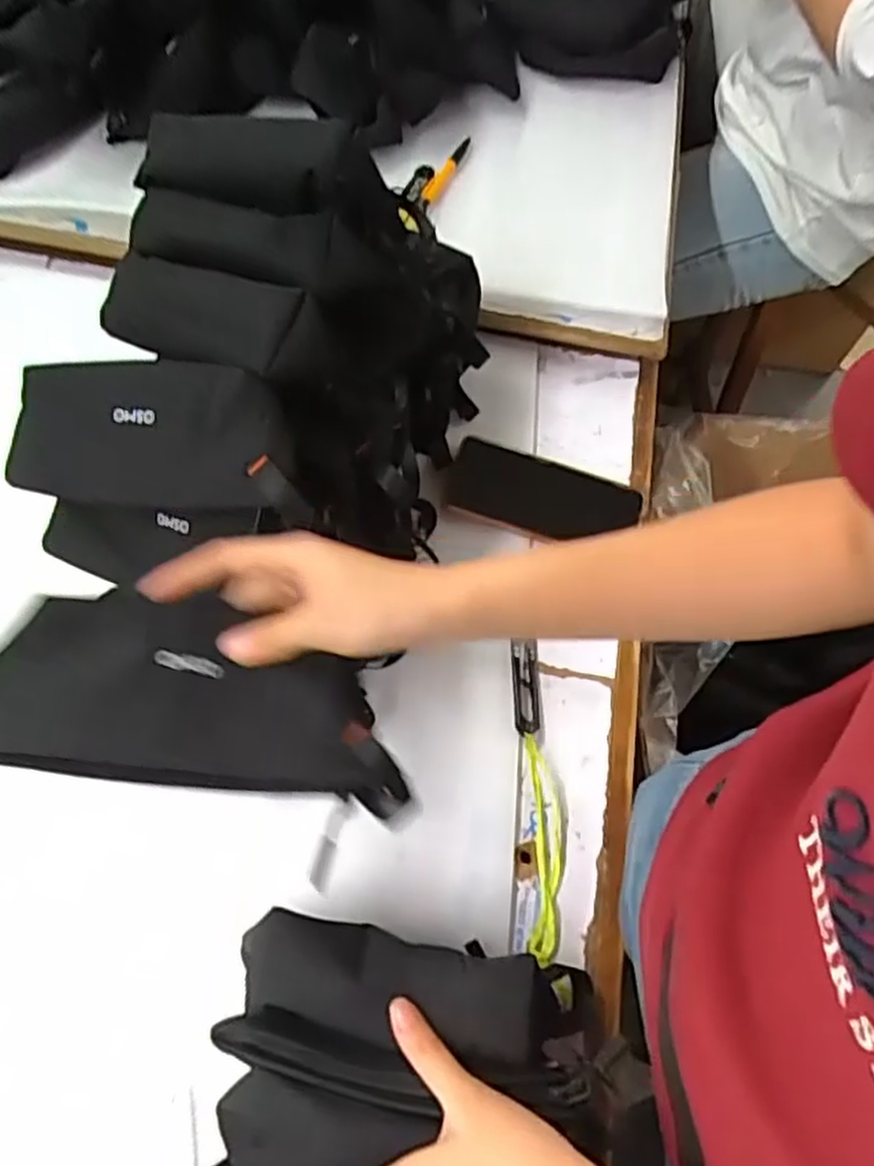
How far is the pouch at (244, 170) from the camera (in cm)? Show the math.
Edges: (144, 157), (345, 168)
Actual size ≈ 13.0 cm
Apparent size = √((345 − 144)² + (168 − 157)²) = 201 px
Focal length ≈ 750 px
Depth = focal length × actual size / apparent size = 750 × 13.0 / 201 = 48.5 cm
